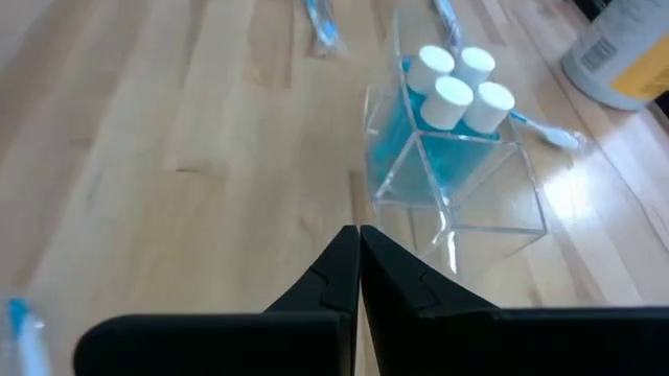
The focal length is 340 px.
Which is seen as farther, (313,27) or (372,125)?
(313,27)

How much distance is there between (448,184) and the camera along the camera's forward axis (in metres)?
0.221

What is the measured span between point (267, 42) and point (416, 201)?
0.207 metres

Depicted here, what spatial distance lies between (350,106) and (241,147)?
105mm

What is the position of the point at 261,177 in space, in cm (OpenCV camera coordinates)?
(-5.0, -0.6, 24.2)

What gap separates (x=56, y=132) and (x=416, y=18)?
0.376 meters

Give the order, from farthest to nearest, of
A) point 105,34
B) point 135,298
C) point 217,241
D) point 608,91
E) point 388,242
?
point 608,91 → point 105,34 → point 217,241 → point 135,298 → point 388,242

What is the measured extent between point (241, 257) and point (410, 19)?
13.53 inches

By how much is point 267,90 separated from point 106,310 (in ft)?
0.641

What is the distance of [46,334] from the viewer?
0.166 meters

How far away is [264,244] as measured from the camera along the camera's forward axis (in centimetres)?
21.5

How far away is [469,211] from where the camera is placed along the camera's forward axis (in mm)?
264

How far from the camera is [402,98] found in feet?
0.651

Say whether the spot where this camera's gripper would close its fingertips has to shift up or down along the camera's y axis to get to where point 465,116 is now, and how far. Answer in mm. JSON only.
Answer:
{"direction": "up", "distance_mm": 58}

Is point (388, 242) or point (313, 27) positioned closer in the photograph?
point (388, 242)

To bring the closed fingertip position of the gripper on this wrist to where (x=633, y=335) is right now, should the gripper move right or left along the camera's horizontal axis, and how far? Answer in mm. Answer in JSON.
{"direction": "right", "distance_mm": 22}

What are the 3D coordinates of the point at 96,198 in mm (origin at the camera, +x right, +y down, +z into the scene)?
(-146, 9, 208)

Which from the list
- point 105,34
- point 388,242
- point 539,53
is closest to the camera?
point 388,242

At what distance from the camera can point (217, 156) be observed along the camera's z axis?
0.243m

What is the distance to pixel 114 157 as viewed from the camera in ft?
0.740

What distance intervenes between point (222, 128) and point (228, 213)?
2.86 inches

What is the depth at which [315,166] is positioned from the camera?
256 mm

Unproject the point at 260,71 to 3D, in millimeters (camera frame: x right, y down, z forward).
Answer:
(-64, -100, 300)

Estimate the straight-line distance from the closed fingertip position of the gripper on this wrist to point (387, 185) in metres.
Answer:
0.141

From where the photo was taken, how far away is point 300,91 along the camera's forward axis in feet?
0.976

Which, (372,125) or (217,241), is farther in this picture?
(372,125)

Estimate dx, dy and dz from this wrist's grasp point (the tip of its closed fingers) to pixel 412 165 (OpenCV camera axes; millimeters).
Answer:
(40, -31, 107)
